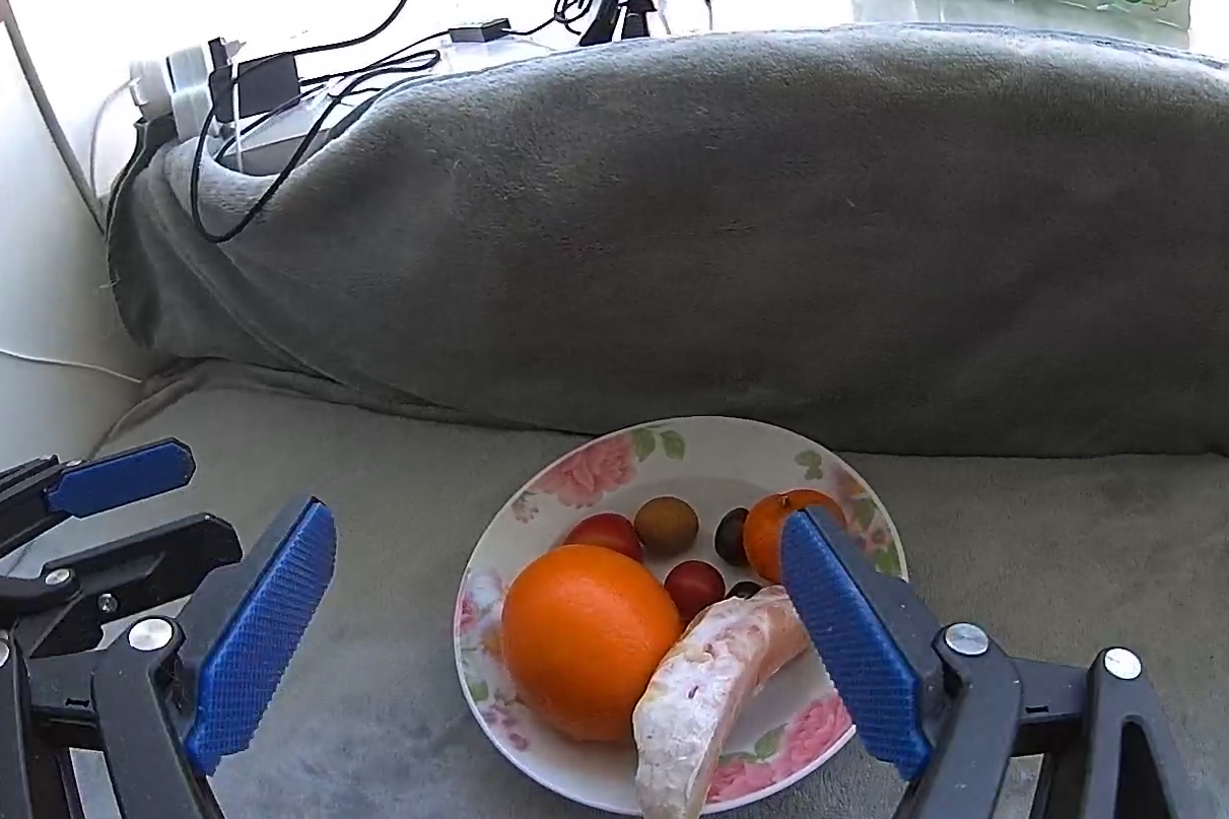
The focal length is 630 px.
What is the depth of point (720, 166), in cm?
21.4
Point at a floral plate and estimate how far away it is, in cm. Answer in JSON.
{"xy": [721, 465], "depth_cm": 27.2}
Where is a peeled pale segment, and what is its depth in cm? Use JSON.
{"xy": [738, 643], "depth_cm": 16.7}
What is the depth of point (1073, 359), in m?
0.196
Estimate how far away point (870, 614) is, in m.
0.075
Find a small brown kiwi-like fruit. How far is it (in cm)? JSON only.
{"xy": [664, 524], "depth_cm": 25.4}
